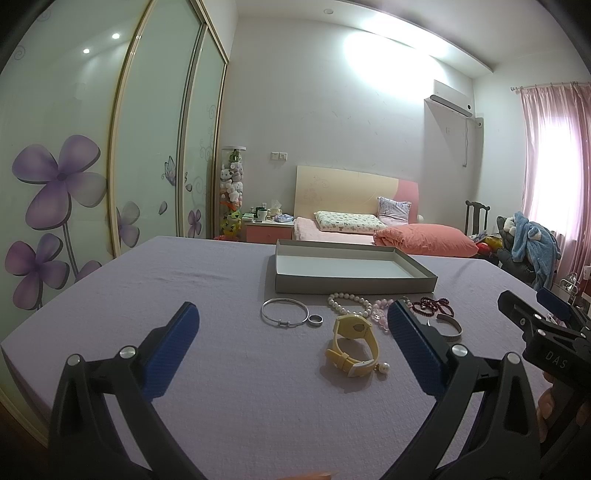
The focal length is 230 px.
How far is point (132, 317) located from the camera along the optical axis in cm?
24.7

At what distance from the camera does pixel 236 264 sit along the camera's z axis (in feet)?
1.560

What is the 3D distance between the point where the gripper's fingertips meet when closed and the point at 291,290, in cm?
24.7

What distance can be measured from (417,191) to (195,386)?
2815mm

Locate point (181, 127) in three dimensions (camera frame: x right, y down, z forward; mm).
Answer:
(-812, -818, 1335)

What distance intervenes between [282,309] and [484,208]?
117.82 inches

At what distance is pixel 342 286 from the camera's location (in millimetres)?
375

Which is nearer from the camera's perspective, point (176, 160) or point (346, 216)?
point (176, 160)

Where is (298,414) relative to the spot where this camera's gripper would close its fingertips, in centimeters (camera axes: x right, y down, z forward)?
(0.4, 12.0, 2.8)

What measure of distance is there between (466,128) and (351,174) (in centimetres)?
204.4

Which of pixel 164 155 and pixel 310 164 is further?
pixel 310 164

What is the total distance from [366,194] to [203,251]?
2175 mm

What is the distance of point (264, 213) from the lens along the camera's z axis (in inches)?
86.88

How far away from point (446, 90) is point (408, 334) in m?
3.360

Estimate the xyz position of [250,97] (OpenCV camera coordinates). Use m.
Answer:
(-0.483, -1.560, 2.081)

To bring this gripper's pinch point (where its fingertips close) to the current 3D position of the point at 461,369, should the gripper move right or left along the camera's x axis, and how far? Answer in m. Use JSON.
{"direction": "right", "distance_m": 0.055}

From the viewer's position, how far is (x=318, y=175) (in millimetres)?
2316

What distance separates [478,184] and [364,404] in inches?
139.44

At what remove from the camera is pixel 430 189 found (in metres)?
2.459

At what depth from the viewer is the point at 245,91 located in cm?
205.4

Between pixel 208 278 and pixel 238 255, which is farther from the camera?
pixel 238 255

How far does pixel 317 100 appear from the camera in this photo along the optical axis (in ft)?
7.000

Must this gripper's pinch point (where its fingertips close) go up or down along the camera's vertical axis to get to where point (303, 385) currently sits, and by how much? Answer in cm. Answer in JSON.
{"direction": "down", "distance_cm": 10.9}

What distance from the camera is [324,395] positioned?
0.596 feet

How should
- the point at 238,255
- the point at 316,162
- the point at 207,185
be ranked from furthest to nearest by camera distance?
the point at 316,162 → the point at 207,185 → the point at 238,255

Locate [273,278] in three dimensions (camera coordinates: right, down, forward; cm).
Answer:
(-4.0, 7.2, 42.6)

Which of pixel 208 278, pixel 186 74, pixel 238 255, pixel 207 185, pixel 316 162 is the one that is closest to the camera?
pixel 208 278
